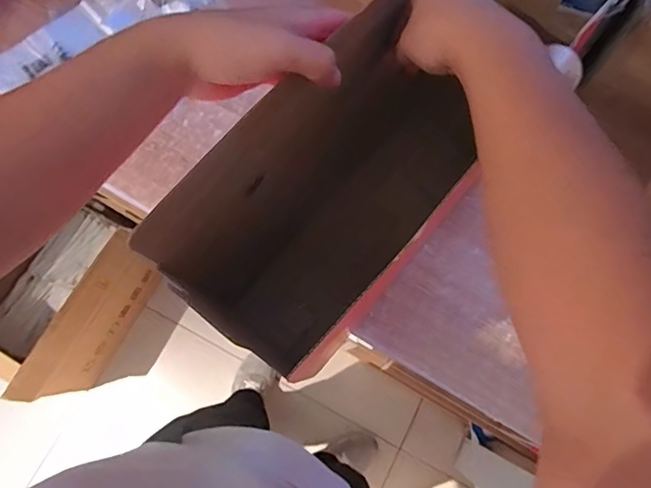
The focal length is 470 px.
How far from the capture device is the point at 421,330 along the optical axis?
1.805ft

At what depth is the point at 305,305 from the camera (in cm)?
55.0

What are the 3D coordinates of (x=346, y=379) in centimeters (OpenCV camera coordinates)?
(5.9, 37.2, 132.6)

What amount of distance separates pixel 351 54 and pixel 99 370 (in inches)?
47.38

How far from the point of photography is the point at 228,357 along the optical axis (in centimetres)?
129.7

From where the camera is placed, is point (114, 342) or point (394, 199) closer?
point (394, 199)

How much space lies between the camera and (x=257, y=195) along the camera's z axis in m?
0.376

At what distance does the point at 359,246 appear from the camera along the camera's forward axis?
56.0cm

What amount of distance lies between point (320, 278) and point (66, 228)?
0.976 metres

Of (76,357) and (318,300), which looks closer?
(318,300)

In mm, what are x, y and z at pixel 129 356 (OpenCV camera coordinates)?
(-542, 309, 1343)

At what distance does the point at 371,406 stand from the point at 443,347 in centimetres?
83.6

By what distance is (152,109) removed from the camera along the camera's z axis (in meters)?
0.277

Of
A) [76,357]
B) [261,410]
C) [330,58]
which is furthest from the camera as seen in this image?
[261,410]

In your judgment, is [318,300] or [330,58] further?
[318,300]

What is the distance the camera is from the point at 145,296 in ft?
4.305

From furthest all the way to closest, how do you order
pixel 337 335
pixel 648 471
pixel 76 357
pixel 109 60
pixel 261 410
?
pixel 261 410 → pixel 76 357 → pixel 337 335 → pixel 109 60 → pixel 648 471

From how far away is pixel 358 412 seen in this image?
131.3 cm

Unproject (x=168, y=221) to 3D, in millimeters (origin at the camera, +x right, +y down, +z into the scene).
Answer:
(-97, -14, 295)

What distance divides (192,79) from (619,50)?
18.55 inches

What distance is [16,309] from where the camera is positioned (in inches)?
48.08

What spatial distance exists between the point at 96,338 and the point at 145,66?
1.070m

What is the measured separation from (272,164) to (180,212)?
93mm
